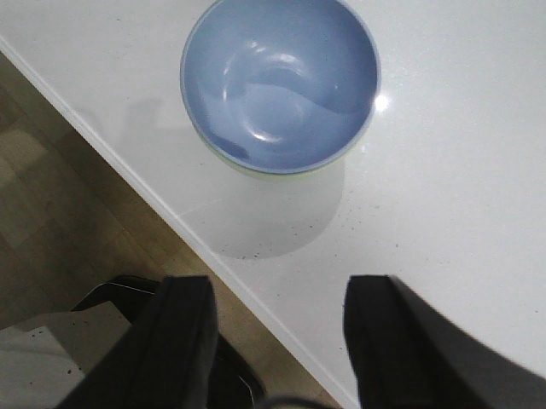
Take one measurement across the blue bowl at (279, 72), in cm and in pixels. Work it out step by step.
True size: about 13.3 cm
Edges: (181, 86), (377, 86)
Size in the image = 377 - 181 = 196 px
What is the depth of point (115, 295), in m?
1.015
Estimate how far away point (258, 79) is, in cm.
33.6
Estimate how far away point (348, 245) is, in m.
0.321
